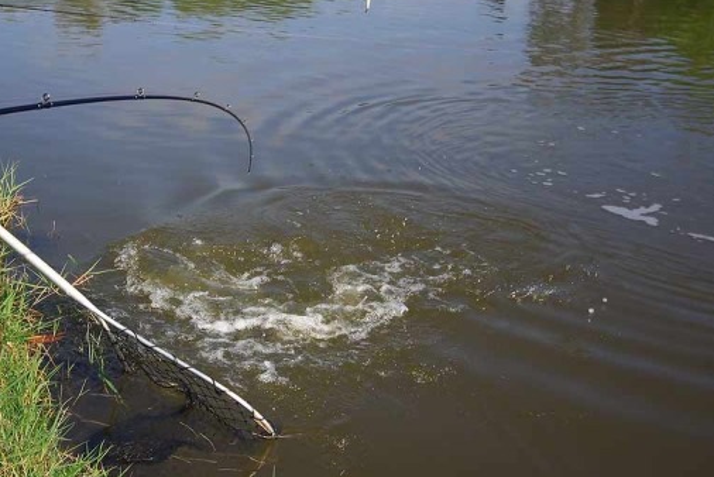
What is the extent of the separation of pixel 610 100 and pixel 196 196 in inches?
197

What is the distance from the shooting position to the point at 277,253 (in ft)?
19.4

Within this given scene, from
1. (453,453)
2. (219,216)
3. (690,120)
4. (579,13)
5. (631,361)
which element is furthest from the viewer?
(579,13)

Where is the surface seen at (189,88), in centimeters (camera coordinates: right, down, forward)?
(-153, -138, 919)

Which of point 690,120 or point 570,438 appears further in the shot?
point 690,120

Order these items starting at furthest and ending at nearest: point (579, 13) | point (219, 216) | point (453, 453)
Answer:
point (579, 13) → point (219, 216) → point (453, 453)

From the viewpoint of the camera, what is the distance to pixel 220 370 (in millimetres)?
4664

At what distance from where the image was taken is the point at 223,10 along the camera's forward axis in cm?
1306

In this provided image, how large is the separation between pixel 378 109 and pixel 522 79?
2.22m

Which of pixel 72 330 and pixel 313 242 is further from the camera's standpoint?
pixel 313 242

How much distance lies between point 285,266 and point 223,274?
15.0 inches

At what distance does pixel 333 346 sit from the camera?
499 cm

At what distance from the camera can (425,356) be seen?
502 cm

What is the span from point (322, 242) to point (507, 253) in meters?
1.12

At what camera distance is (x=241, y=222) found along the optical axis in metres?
6.30

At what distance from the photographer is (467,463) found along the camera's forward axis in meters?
4.32

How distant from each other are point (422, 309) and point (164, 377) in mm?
1609

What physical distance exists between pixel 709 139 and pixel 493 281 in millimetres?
3976

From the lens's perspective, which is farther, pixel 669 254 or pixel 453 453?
pixel 669 254

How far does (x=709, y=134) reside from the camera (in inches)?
361

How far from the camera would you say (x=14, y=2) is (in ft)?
39.2

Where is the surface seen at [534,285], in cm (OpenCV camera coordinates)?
(98, 26, 595)

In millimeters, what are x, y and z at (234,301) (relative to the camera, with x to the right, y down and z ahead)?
(-636, 327, 5297)
